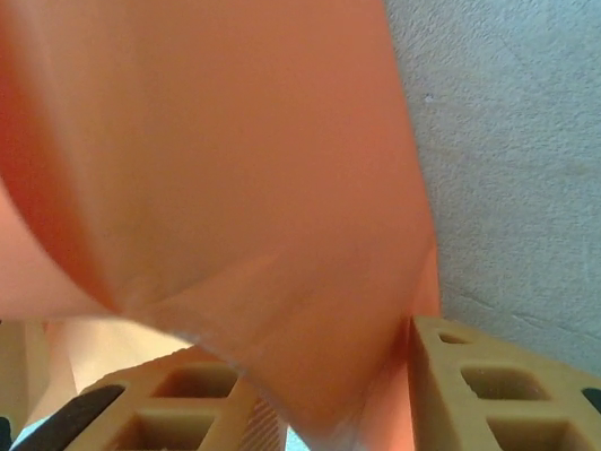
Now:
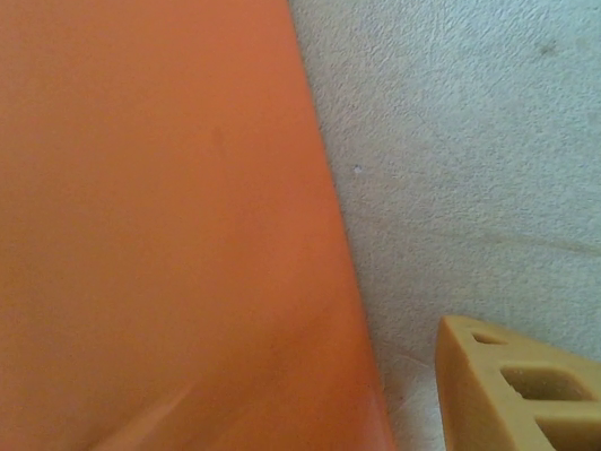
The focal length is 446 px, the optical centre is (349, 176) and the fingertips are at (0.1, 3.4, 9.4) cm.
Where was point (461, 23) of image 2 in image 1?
out of view
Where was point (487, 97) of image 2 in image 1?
[579, 15]
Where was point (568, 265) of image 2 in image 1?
out of view
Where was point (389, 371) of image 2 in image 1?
[449, 313]
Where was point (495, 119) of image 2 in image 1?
[586, 39]
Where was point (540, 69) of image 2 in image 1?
out of view
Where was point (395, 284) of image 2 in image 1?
[462, 221]
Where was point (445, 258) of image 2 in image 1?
[519, 192]
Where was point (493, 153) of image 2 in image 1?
[581, 76]
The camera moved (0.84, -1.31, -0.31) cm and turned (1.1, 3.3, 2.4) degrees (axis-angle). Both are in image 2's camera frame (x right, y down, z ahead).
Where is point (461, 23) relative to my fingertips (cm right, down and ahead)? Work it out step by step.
Same point in image 1: out of view, so can't triangulate
Depth ≈ 8.0 cm
Right of the camera = (x - centre x) × depth / focal length = (461 - 349) × 8.0 / 446 = 2.0 cm
Down from the camera = (y - centre y) × depth / focal length = (23 - 176) × 8.0 / 446 = -2.7 cm
Offset = (right, down, depth) - fingertips = (2.0, -2.7, 8.0) - (0.1, 3.4, 9.4) = (1.9, -6.1, -1.4) cm
Between the fingers? no
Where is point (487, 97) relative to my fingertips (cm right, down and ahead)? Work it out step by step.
Same point in image 1: (579, 15)
Lens distortion: small
Without the rotation = (579, 15) rotated by (-1.1, -3.3, -2.4) degrees = (540, 20)
Shift in y = 20 - 97 = -77 px
Pixels from centre = 20 - 176 = -156 px
Depth = (focal length × move down - pixels from centre × move ahead) / shift = (446 × (-1.31) - (-156) × (-0.31)) / (-77) = (-584.26 - 48.36) / (-77) = -632.62 / (-77) = 8.2 cm
Right of the camera = (x - centre x) × depth / focal length = (487 - 349) × 8.2 / 446 = 2.5 cm
Down from the camera = (y - centre y) × depth / focal length = (97 - 176) × 8.2 / 446 = -1.5 cm
Offset = (right, down, depth) - fingertips = (2.5, -1.5, 8.2) - (0.1, 3.4, 9.4) = (2.4, -4.9, -1.2) cm
Between the fingers? no
